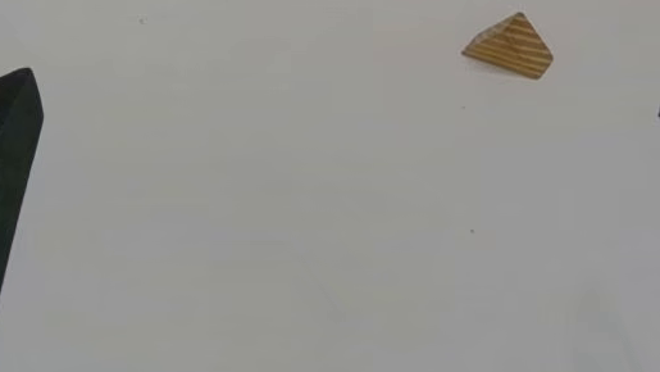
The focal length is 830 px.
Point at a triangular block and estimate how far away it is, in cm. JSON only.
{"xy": [510, 48], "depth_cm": 47.9}
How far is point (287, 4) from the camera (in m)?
0.54
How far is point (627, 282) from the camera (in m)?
0.36
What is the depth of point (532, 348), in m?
0.34
